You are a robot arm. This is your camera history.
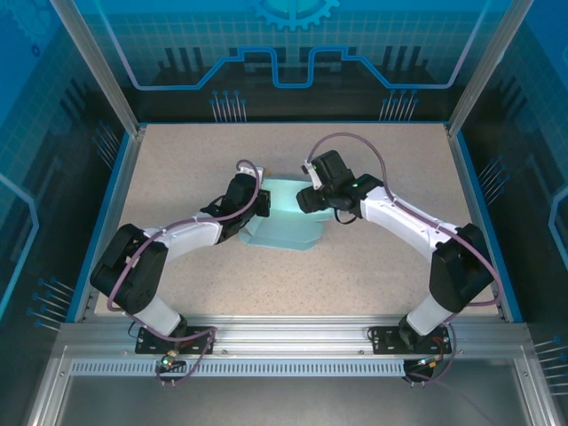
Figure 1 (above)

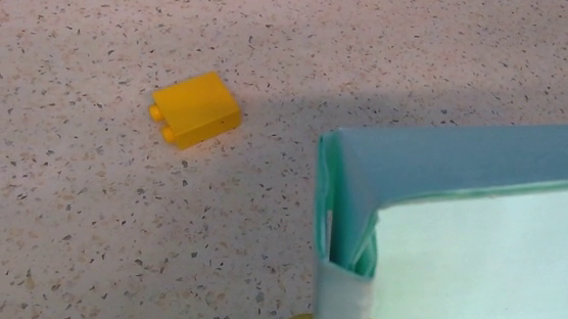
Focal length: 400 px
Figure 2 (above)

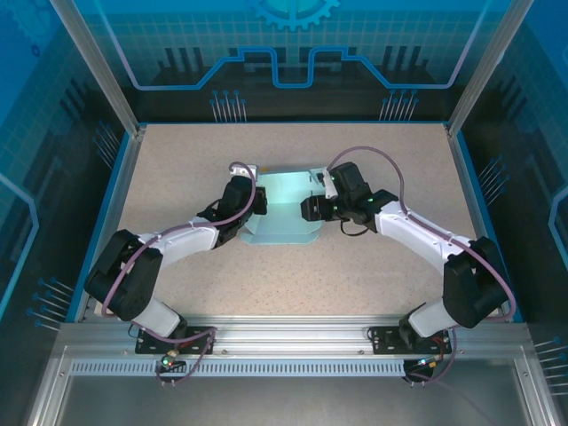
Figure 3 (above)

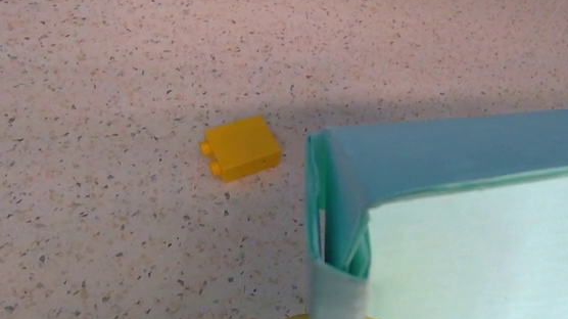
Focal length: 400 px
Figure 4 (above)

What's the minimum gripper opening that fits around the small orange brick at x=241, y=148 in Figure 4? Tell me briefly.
roughly 42 mm
